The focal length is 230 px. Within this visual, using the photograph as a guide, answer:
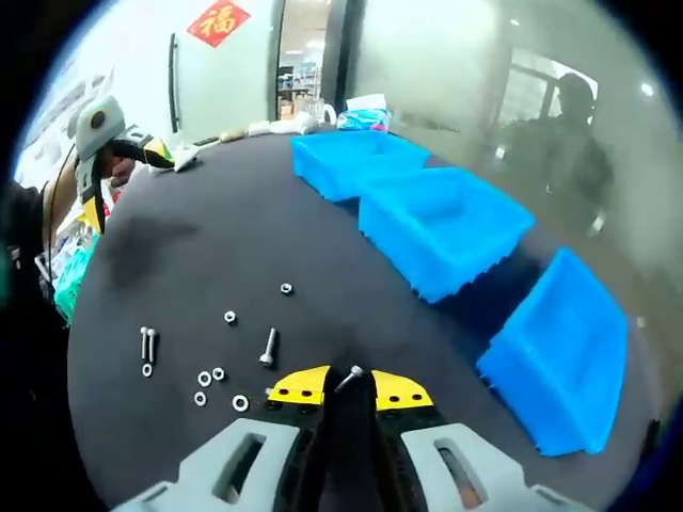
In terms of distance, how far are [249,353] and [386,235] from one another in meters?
0.134

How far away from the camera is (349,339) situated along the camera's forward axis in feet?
0.445

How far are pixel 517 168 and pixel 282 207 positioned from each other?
412 millimetres

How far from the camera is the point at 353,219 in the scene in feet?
0.750

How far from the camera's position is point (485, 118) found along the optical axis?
31.9 centimetres

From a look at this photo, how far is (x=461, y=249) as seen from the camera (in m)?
0.210

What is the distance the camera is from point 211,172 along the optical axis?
304 mm

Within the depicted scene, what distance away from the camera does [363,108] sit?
48.2 centimetres

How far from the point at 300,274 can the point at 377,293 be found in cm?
6.0

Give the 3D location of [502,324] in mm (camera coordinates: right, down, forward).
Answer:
(122, 51, 149)

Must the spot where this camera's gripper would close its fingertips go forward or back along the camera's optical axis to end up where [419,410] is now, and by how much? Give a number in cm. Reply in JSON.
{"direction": "back", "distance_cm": 5.9}

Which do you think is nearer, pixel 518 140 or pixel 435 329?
pixel 435 329

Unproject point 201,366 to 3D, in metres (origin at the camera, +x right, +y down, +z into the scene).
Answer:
(-0.094, 0.065, 0.107)

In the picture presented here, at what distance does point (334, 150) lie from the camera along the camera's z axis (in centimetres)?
31.0

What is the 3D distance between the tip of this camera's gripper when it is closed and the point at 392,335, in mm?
21

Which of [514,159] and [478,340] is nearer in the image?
[478,340]

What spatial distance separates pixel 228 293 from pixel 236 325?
0.030 metres

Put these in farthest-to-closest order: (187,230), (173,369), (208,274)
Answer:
1. (187,230)
2. (208,274)
3. (173,369)

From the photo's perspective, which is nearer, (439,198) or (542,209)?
(439,198)

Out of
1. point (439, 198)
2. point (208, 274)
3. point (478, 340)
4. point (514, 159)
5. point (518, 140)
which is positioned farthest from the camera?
point (514, 159)

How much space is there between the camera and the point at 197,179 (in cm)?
28.5

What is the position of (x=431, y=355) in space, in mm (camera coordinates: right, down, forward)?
(51, 60, 131)

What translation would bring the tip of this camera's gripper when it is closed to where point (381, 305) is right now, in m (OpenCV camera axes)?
(0.010, -0.025, 0.029)

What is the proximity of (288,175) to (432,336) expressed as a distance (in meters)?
0.275

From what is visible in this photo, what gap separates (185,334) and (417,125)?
23.22 inches

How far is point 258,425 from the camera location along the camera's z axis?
48mm

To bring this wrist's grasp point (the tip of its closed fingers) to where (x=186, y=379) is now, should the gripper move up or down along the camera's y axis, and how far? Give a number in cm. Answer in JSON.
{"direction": "down", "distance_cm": 1.8}
